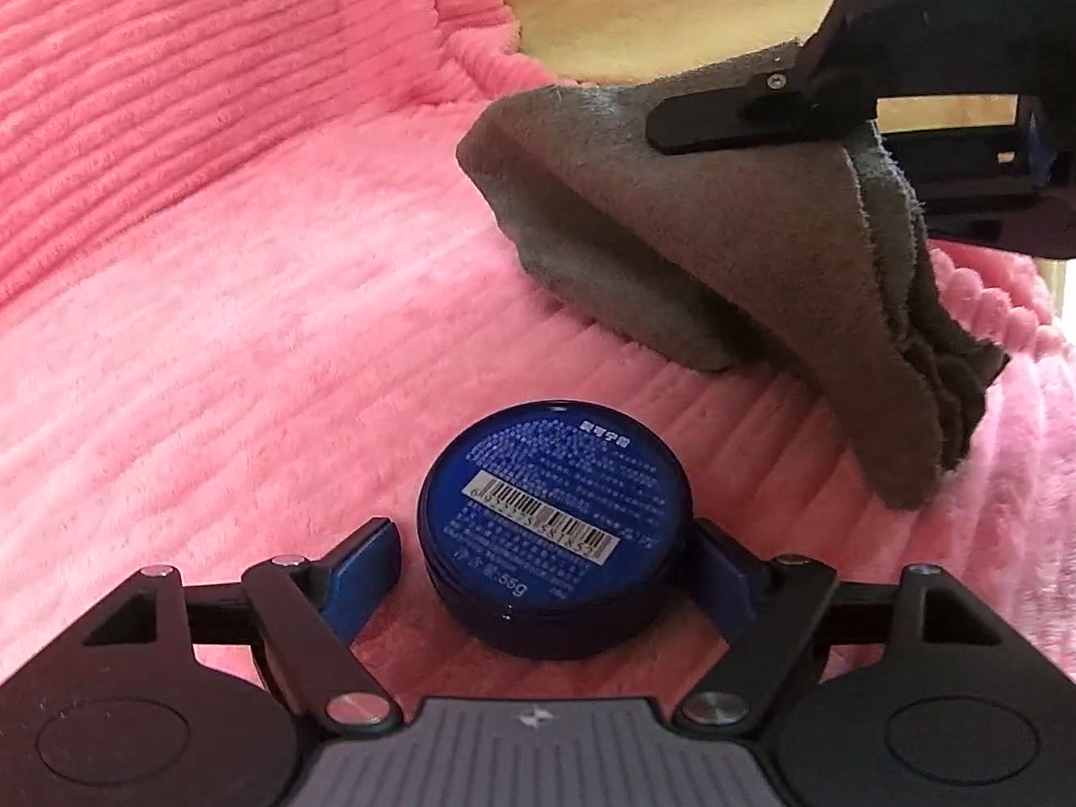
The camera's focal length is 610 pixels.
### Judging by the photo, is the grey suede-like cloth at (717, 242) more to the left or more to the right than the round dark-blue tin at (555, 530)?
Right.

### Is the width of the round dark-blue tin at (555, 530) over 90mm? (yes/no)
No.

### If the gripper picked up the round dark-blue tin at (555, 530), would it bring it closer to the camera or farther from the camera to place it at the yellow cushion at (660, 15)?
Farther.

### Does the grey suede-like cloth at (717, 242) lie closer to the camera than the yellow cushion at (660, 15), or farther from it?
Closer.

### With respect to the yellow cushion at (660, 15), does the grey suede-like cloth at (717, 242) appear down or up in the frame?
Down.

